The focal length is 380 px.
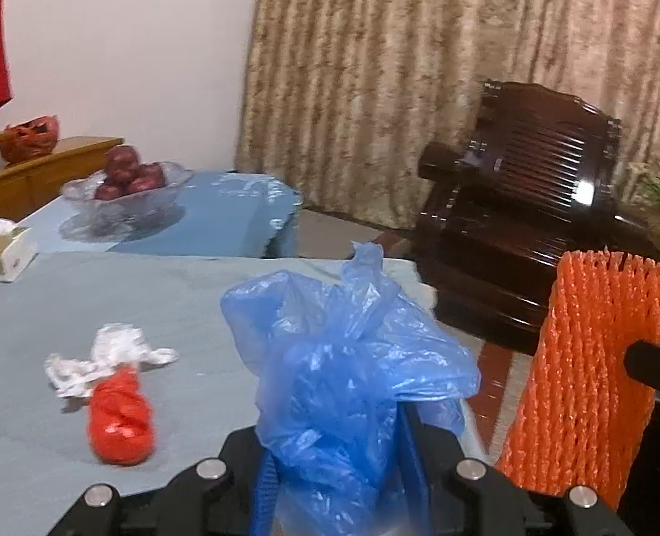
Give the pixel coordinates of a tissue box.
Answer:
(0,253)

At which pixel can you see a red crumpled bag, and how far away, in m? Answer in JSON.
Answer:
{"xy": [120, 421], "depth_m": 0.230}

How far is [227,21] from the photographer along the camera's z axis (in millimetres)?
2035

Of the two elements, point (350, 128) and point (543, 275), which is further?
point (350, 128)

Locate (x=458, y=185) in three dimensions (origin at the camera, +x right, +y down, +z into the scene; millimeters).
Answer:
(467, -313, 1328)

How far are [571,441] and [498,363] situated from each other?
1.184 metres

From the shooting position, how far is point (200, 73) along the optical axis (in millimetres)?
2032

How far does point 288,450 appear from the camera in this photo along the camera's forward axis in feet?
0.288

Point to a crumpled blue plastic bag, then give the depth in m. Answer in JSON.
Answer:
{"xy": [348, 397], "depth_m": 0.097}

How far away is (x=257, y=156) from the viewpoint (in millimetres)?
2542

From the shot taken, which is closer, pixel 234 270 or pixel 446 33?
pixel 234 270

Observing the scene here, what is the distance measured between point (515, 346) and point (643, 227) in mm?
654

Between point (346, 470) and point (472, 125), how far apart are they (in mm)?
2042

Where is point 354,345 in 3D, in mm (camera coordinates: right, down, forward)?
(7, 22, 108)

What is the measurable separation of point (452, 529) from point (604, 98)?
7.020 feet

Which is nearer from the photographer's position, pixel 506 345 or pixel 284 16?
pixel 506 345

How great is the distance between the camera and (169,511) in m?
0.057

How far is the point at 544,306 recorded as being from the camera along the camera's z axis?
115.8 centimetres

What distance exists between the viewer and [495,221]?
148.6 centimetres

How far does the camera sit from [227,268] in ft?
1.589

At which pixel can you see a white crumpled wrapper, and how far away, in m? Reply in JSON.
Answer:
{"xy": [102, 361], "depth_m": 0.292}
